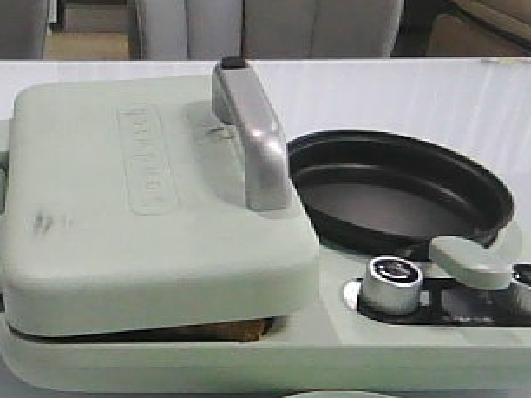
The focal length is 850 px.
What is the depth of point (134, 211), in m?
0.450
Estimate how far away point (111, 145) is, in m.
0.510
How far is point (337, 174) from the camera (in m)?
0.629
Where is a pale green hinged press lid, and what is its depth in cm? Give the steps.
Location: (153, 216)
Opposite edges: (4, 214), (290, 185)
Size in the image = √((290 - 4)² + (214 - 185)²) = 287 px
Real size ≈ 15.2 cm
Distance = focal length × real size / size in the image = 850 × 15.2 / 287 = 45.0 cm
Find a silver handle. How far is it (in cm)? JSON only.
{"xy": [242, 105], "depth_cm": 46.6}
